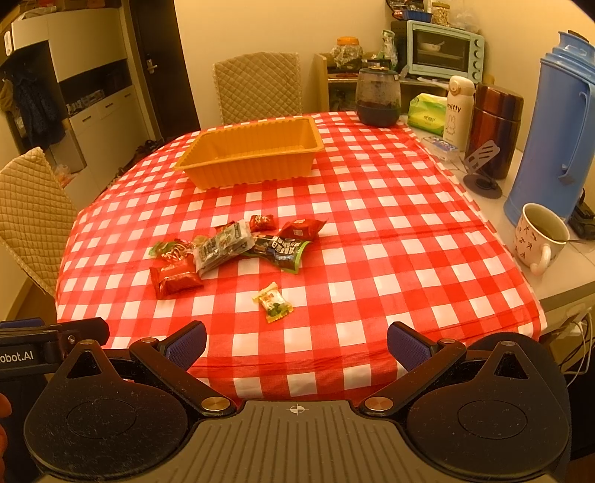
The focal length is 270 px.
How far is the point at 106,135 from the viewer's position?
2.066 meters

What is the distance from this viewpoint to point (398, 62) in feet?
3.701

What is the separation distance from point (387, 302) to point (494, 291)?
151 millimetres

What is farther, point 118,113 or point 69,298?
point 118,113

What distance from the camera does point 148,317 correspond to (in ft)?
1.036

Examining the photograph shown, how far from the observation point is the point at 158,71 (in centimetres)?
244.7

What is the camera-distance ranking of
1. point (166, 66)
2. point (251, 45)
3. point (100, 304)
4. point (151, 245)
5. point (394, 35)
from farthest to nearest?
point (166, 66) > point (251, 45) > point (394, 35) > point (151, 245) > point (100, 304)

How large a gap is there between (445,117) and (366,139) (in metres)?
0.220

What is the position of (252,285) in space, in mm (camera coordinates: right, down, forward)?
(-55, 35, 338)

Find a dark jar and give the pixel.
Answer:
(378, 96)

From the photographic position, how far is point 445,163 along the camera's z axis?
528 mm

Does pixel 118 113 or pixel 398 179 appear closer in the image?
pixel 398 179

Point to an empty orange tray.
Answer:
(310, 139)

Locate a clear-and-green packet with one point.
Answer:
(221, 245)

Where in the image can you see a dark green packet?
[282,250]

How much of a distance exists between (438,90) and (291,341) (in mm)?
1400

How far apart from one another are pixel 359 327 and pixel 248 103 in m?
1.329

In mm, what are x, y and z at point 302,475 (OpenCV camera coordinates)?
(1, 38, 37)

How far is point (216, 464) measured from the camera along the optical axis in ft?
0.125

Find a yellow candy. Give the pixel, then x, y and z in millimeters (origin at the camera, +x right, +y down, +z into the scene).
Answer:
[273, 302], at (-26, 51, 306)

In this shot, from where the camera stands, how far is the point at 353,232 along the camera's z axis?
15.35 inches

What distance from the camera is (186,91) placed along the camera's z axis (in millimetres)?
2664

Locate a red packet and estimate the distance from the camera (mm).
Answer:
(174, 276), 329 mm
